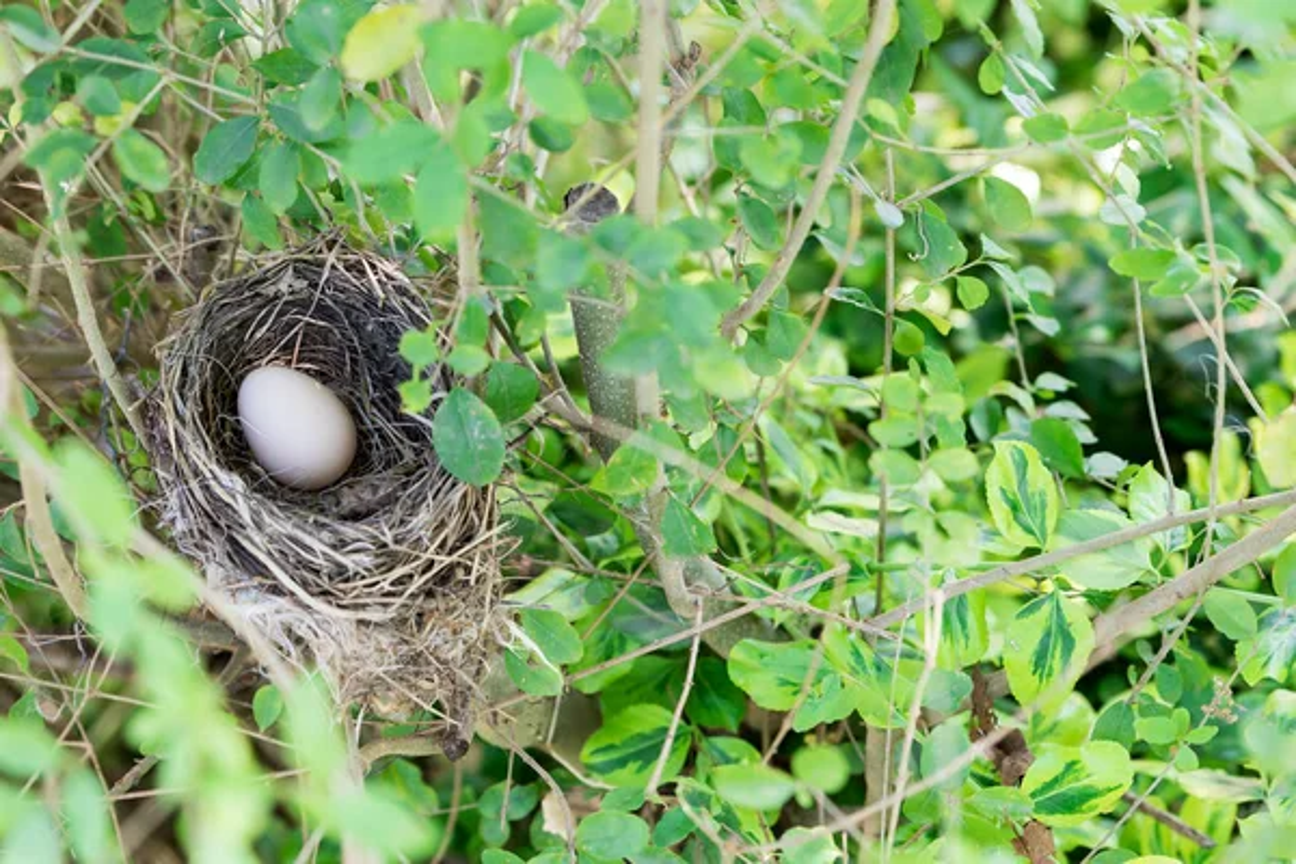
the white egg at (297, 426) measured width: 2.7 centimeters
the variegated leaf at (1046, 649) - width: 2.7 centimeters
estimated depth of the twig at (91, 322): 49.8 centimeters
